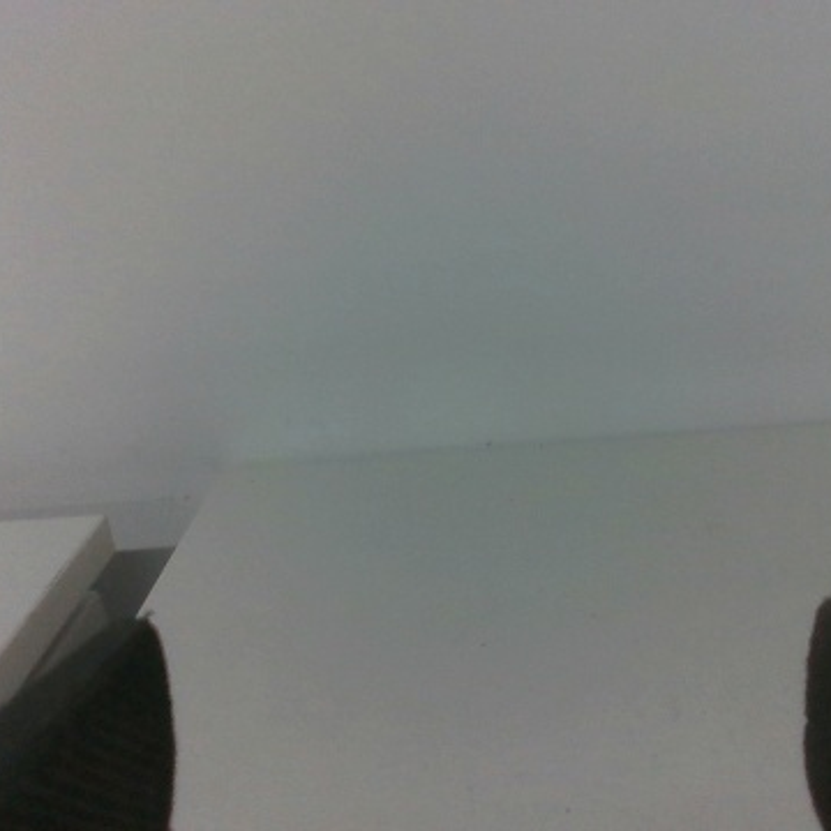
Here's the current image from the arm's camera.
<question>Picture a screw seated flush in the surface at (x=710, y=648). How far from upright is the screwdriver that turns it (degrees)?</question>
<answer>0</answer>
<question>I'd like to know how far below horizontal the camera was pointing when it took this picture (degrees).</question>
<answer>22</answer>
